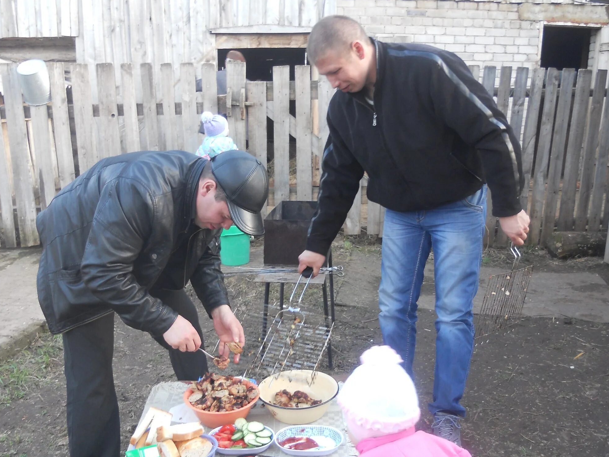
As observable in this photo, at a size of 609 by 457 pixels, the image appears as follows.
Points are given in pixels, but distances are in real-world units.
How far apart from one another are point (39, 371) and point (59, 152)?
3.13m

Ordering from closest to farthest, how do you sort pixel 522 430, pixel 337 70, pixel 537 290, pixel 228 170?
pixel 228 170 → pixel 337 70 → pixel 522 430 → pixel 537 290

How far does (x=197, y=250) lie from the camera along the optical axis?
2700 millimetres

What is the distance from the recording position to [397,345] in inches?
122

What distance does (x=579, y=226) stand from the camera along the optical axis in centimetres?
671

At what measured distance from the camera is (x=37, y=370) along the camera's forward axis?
3.99 metres

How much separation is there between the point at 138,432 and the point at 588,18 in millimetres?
9853

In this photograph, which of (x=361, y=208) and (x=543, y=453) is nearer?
(x=543, y=453)

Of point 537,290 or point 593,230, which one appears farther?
point 593,230

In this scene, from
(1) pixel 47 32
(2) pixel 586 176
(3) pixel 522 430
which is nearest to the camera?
(3) pixel 522 430

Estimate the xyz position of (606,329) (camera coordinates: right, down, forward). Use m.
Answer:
(2.42, 0.81, 4.59)

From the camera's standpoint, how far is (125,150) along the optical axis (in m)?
6.44

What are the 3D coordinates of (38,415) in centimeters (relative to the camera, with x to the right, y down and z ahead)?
(-165, 116, 346)

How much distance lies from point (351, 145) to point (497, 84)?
25.2 ft

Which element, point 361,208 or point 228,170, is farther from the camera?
point 361,208

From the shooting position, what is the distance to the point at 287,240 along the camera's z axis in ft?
13.6

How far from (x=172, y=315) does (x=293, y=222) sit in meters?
1.84

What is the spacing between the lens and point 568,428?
3240 millimetres

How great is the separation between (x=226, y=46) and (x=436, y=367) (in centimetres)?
758

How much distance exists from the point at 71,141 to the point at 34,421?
3830mm

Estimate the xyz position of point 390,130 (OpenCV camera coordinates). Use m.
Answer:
(0.43, -0.48, 2.83)

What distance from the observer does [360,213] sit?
688 cm

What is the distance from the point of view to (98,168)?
2498 millimetres
